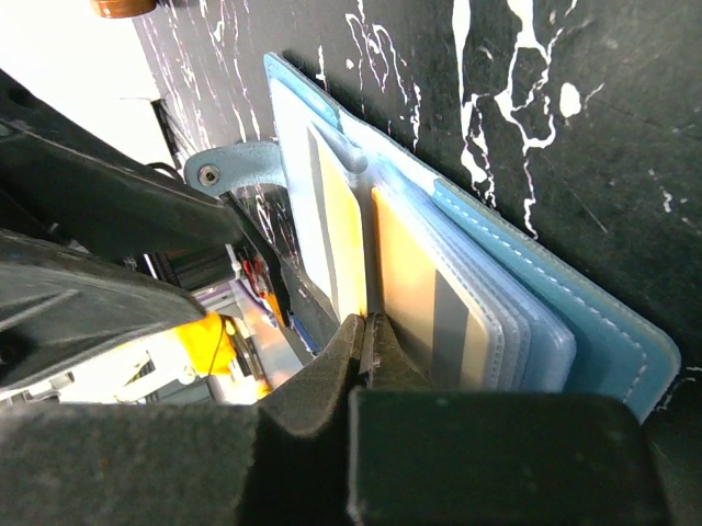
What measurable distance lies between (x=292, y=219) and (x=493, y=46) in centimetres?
17.4

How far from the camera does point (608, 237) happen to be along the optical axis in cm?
7.1

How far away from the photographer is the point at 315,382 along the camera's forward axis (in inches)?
3.49

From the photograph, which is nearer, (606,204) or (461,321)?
(606,204)

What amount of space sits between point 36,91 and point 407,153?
0.63m

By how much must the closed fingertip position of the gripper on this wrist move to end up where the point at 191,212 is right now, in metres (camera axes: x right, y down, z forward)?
(-0.061, -0.037, 0.024)

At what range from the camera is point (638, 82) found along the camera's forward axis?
0.189 ft

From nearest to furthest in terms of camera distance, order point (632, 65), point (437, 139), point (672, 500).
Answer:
point (632, 65)
point (672, 500)
point (437, 139)

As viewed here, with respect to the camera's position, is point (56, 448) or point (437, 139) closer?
point (56, 448)

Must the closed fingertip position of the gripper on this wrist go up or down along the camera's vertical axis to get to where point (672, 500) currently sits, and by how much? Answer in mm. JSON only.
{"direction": "down", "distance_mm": 23}

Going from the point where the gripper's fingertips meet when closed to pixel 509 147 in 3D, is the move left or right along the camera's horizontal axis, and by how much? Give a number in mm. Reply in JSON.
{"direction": "right", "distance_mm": 24}

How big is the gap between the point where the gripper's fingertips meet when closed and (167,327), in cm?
6.3

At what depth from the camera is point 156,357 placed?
50.43 inches

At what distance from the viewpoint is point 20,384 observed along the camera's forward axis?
0.17m

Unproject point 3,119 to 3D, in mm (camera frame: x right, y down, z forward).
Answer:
(-109, -45, 158)

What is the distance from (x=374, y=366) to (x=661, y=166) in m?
0.06

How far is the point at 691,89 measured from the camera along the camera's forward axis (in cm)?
5.2

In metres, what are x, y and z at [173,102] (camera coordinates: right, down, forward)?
(-0.175, -0.160, 0.490)

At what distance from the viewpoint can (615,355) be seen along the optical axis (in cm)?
7.3

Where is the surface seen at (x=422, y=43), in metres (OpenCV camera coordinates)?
(0.015, -0.044, 0.095)

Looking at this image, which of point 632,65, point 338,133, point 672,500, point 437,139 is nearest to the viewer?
point 632,65

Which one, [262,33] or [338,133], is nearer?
[338,133]

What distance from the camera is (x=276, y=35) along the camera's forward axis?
0.17m

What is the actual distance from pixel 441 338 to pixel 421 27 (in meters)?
0.07

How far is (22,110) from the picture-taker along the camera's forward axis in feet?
0.54

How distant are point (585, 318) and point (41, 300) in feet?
0.49
